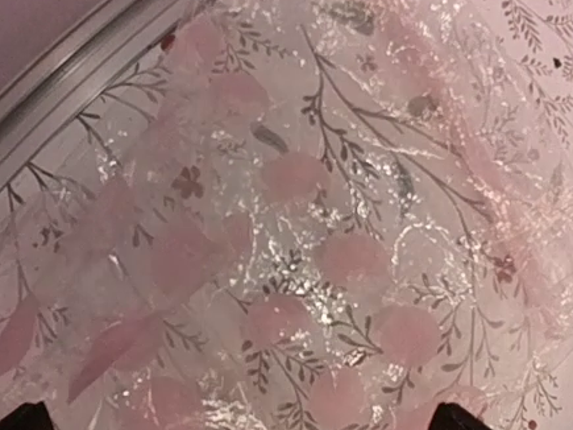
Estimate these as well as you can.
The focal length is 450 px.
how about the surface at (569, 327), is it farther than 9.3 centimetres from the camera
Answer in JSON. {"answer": true}
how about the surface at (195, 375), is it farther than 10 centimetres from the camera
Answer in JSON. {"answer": true}
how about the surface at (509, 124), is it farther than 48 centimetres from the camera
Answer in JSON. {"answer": false}
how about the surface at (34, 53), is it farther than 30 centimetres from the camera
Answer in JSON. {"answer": false}
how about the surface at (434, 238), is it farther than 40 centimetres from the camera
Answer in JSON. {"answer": false}
